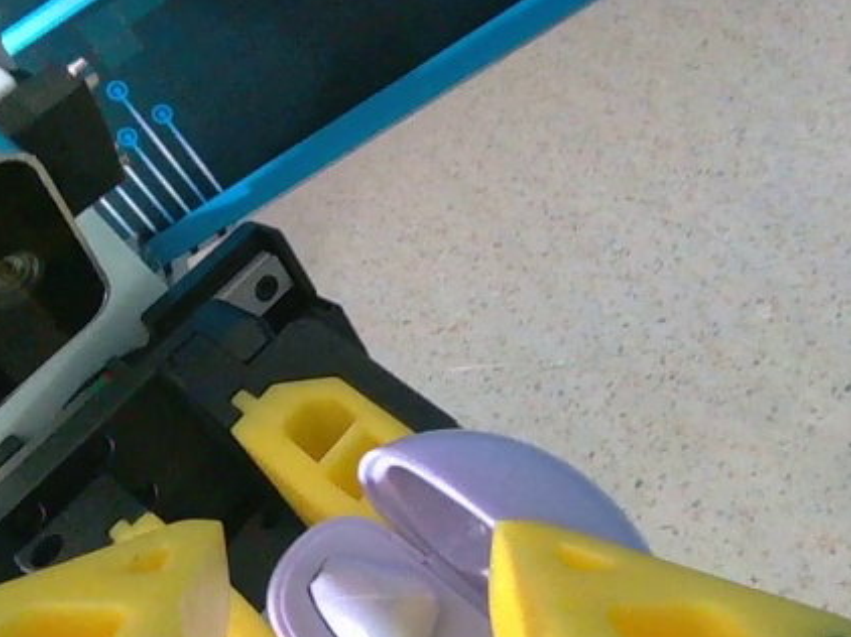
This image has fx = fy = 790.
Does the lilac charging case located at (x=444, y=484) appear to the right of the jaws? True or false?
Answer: True.
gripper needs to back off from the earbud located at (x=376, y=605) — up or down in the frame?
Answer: Up.
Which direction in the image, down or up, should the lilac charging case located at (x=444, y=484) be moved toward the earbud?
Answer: Down.
